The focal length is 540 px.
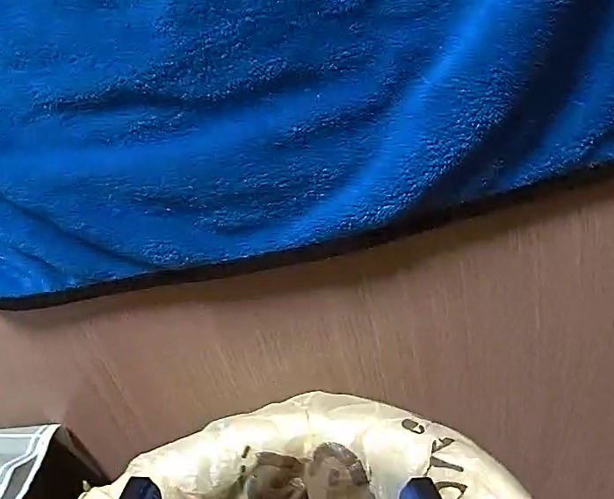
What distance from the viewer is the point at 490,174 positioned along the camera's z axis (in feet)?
0.631

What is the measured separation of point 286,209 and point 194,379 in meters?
0.111

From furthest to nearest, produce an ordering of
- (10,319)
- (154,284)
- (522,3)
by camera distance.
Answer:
(10,319)
(154,284)
(522,3)

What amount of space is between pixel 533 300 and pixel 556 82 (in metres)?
0.098

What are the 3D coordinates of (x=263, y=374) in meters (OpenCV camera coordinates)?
(-0.021, 0.061, 0.258)

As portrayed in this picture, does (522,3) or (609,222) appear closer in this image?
(522,3)

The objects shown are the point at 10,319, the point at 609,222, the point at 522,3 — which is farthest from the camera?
the point at 10,319

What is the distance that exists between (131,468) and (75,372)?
2.77 inches

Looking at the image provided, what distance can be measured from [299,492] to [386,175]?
14.6cm

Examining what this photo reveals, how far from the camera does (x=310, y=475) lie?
0.714ft

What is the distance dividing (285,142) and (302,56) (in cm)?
3.3

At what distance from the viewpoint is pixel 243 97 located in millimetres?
191

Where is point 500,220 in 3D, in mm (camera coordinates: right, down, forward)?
(78, -14, 211)

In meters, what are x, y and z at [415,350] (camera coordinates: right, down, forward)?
(0.051, 0.046, 0.243)

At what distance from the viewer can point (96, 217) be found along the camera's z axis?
216mm

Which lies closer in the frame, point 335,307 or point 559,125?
point 559,125

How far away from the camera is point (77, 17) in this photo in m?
0.180

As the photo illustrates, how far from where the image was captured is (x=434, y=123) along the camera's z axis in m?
0.186

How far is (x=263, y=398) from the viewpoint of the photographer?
0.871ft

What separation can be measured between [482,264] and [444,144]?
0.060 m

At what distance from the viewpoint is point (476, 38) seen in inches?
6.71

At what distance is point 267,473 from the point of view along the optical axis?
23.3 centimetres

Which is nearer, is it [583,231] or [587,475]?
[583,231]
